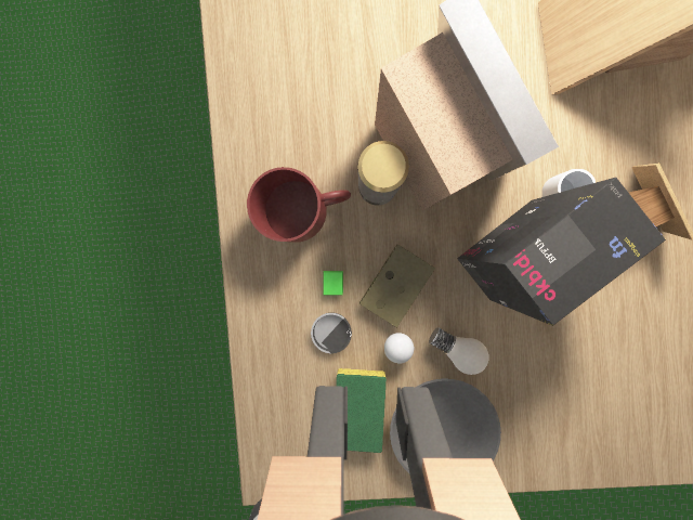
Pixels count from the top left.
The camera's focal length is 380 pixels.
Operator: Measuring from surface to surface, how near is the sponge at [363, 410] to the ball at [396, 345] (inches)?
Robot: 0.9
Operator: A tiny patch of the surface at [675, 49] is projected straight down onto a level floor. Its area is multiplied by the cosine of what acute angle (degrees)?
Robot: 90
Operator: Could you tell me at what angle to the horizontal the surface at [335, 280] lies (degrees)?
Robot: 0
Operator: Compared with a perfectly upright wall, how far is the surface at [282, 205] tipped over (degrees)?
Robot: 90
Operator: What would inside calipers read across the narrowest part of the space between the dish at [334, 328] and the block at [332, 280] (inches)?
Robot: 1.0
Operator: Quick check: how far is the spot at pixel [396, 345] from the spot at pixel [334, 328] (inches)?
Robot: 3.6
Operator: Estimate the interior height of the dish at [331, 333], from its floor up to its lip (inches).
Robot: 0.3
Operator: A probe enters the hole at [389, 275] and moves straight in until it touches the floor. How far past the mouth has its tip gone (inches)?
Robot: 0.3
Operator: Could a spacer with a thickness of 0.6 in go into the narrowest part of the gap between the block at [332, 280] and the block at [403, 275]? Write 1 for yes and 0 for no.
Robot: 1
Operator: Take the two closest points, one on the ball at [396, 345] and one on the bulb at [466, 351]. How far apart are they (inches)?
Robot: 0.8
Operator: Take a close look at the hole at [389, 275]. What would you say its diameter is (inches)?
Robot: 0.5
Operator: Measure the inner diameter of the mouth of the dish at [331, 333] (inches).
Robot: 2.0
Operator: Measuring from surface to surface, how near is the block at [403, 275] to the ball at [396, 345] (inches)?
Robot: 0.3
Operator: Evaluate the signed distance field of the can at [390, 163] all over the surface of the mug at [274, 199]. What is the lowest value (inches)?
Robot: 0.5
